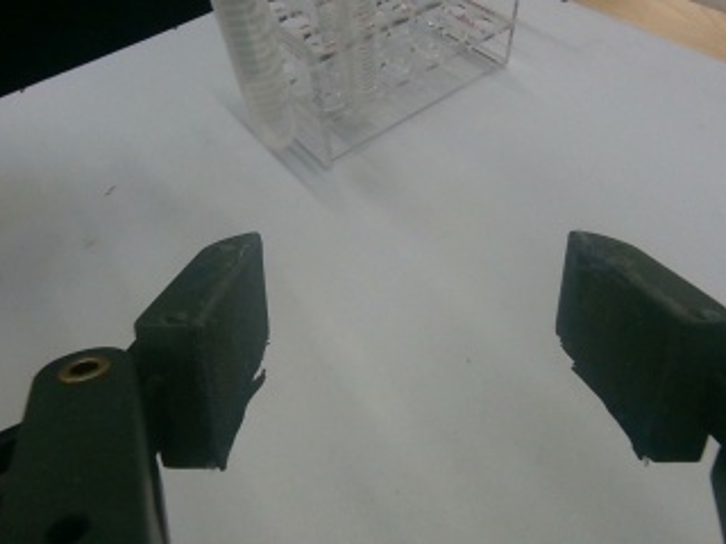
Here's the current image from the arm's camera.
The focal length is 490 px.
**How far from the camera would you say the spot at pixel 452,309 is? I need it in m. Tell me briefly.**
0.232 meters, roughly.

**Distance of the spot at pixel 445,87 from the lens? I need it in m. Tell me briefly.**
Around 0.326 meters.

**is the spot at pixel 159,100 closer than 0.2 meters to the camera**
No

**Give the depth of the spot at pixel 7,57 relative to the camera. I need it in m. Tell me briefly.**
0.423 meters, roughly.

